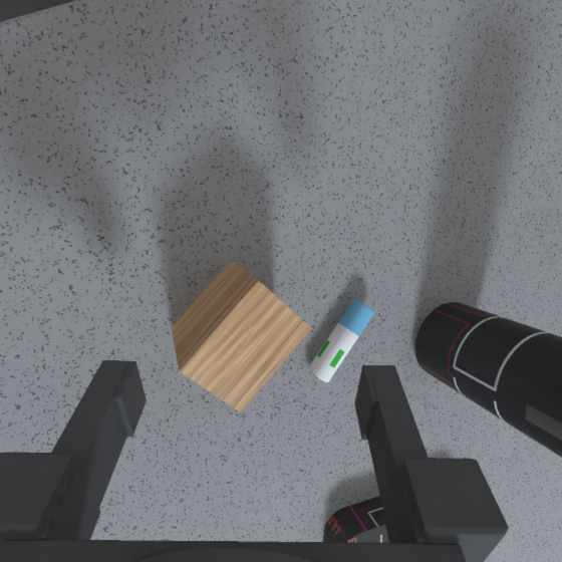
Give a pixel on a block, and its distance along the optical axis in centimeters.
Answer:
(236, 336), 14.4 centimeters

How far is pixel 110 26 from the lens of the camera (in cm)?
15.1

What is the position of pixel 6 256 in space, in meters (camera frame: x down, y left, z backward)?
(-0.011, 0.118, -0.155)

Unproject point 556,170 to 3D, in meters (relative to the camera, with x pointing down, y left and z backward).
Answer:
(-0.078, -0.194, -0.254)

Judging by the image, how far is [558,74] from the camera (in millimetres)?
237

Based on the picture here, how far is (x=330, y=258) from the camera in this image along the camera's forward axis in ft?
0.684

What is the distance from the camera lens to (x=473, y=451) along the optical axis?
0.289m

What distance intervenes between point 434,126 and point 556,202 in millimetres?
123

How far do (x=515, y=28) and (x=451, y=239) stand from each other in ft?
0.425

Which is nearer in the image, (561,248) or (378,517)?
(378,517)

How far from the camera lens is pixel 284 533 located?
0.790ft

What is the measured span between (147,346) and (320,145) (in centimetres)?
13.8

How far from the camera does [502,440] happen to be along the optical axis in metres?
0.299

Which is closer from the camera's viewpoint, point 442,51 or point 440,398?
point 442,51

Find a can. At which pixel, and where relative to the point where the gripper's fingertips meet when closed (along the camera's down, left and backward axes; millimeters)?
(497, 367), offset (5, -122, -45)

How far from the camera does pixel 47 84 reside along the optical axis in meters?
0.148

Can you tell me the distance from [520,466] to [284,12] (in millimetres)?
383

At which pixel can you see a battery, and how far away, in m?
[340, 340], 0.208 m

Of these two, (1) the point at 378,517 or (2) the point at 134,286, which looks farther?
(1) the point at 378,517

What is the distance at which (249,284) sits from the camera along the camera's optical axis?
0.147 m
